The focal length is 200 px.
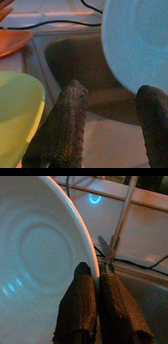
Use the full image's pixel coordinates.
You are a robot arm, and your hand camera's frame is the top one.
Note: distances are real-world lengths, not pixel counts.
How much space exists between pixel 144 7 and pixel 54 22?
13.72 inches

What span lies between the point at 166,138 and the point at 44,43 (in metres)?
0.361

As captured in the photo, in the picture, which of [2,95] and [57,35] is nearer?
[2,95]

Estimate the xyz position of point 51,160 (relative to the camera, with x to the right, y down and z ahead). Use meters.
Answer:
(-0.009, 0.022, 0.058)

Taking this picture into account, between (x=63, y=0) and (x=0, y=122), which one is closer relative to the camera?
(x=0, y=122)

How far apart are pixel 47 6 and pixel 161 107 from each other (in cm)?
48.8

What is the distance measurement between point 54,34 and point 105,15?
29.4cm

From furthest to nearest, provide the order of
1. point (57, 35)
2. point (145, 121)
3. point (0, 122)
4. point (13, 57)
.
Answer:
1. point (57, 35)
2. point (13, 57)
3. point (0, 122)
4. point (145, 121)

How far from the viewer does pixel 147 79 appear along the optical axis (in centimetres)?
21.2

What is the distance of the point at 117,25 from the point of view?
0.624 feet

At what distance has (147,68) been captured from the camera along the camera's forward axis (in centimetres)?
21.5

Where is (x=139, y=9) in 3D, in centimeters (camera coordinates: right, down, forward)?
(5.6, -7.5, 19.9)

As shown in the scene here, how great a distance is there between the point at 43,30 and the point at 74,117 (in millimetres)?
441

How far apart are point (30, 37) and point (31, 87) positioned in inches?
7.95

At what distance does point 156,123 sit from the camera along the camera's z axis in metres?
0.072

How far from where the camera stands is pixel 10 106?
16.5 centimetres

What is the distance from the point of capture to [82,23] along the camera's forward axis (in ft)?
1.707

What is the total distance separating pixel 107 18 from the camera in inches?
6.89

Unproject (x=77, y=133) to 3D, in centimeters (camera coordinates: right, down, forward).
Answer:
(-0.2, 1.7, 6.8)

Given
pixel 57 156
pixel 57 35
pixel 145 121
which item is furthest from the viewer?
pixel 57 35

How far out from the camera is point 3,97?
0.175 m

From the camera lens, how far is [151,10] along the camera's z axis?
0.201 m

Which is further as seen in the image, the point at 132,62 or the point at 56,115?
the point at 132,62
